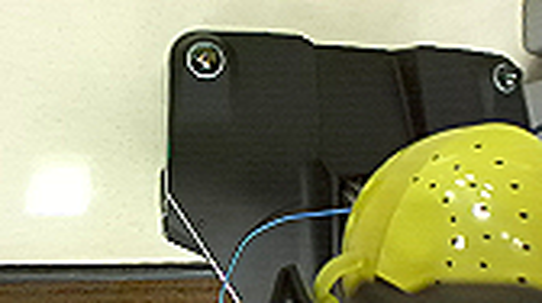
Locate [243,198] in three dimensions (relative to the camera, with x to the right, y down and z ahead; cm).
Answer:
(-3.9, 6.7, 42.2)

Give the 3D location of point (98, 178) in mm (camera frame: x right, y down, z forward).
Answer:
(-386, 61, 654)

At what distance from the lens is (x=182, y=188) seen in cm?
41.3

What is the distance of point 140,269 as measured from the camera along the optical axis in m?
0.674

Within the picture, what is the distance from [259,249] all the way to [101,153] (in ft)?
1.504

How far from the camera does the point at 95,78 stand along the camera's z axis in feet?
2.089

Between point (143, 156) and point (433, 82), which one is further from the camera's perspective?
point (143, 156)

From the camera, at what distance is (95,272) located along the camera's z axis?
2.165 ft

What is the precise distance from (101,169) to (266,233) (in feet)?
1.479

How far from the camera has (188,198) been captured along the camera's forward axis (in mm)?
412

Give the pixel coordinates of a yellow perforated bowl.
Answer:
(453,214)

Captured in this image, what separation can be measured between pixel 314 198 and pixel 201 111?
211mm

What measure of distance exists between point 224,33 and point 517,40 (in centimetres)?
91.7

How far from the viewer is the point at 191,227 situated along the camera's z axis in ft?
1.336

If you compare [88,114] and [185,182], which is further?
[88,114]

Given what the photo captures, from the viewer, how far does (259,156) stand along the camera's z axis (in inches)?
17.14

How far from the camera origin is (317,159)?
17.45 inches
